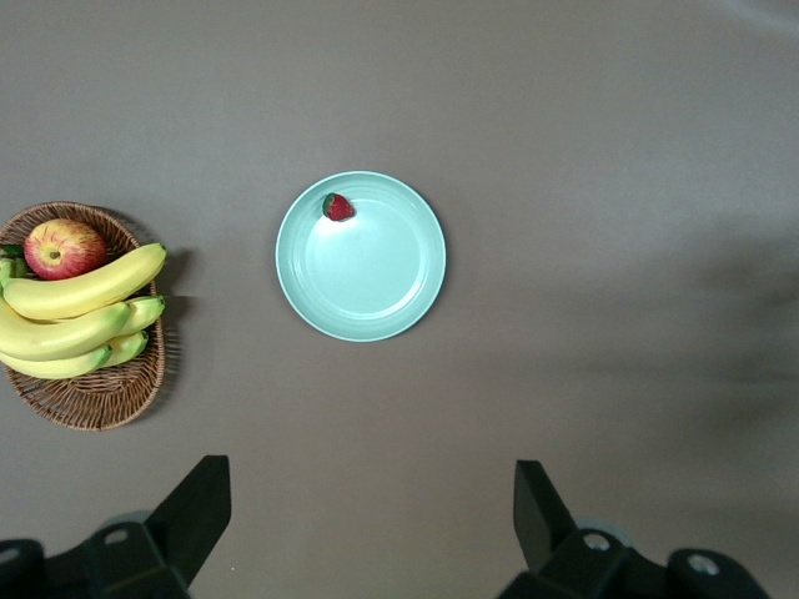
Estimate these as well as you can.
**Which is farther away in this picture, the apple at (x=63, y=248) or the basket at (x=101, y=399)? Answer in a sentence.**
Of the apple at (x=63, y=248) and the basket at (x=101, y=399), the more distant from the viewpoint is the basket.

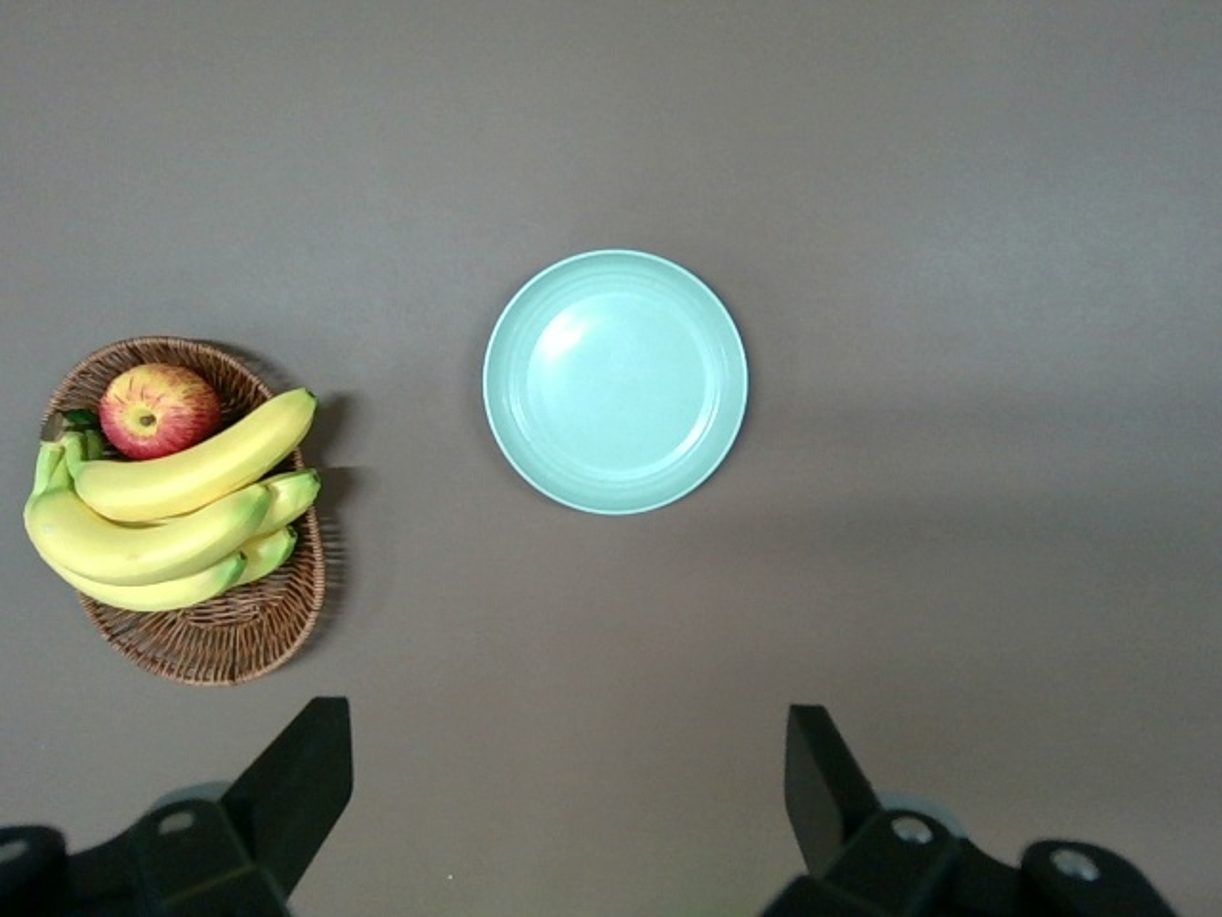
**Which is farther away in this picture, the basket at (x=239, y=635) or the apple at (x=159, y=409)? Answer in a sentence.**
Of the basket at (x=239, y=635) and the apple at (x=159, y=409), the more distant from the viewpoint is the basket.

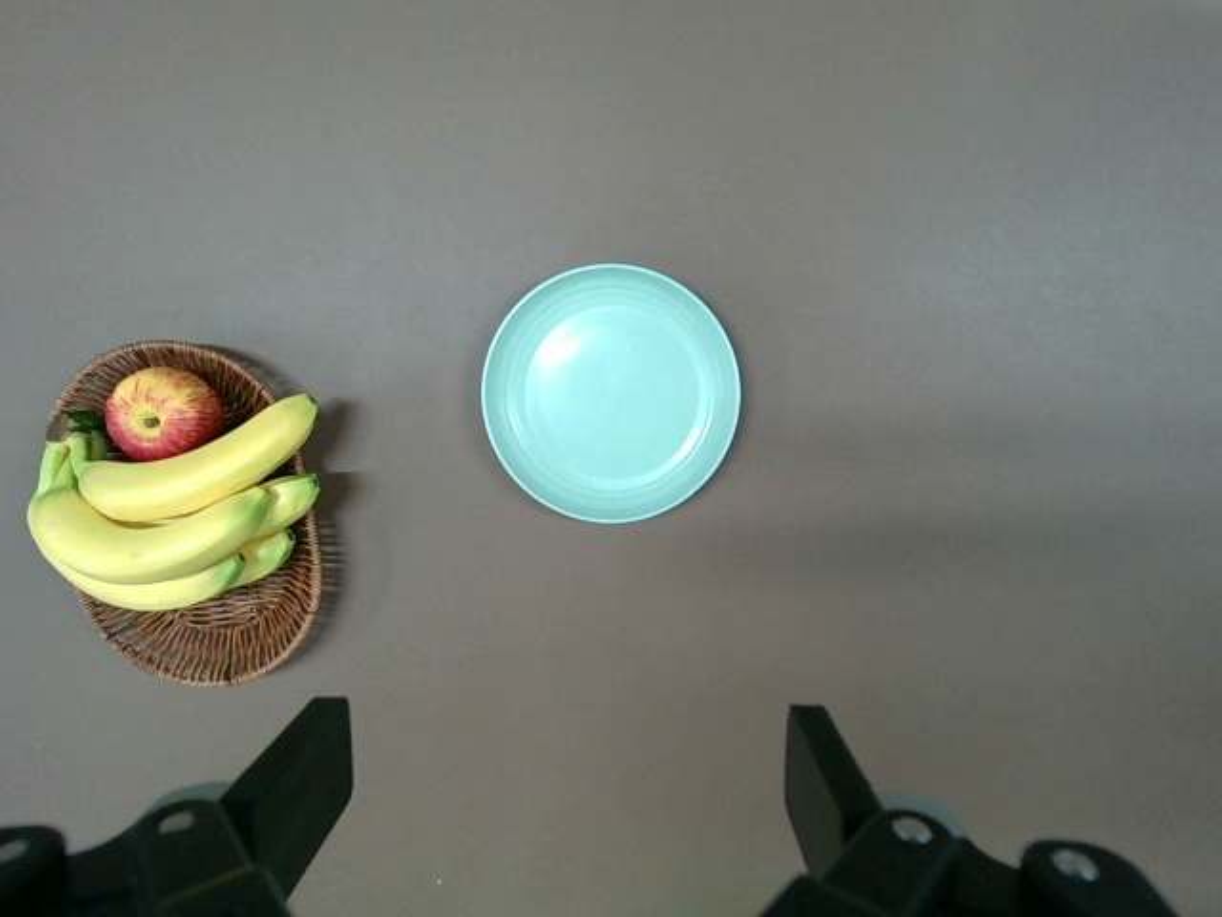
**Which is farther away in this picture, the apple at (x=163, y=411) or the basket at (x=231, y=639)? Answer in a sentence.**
Of the apple at (x=163, y=411) and the basket at (x=231, y=639), the more distant from the viewpoint is the basket.

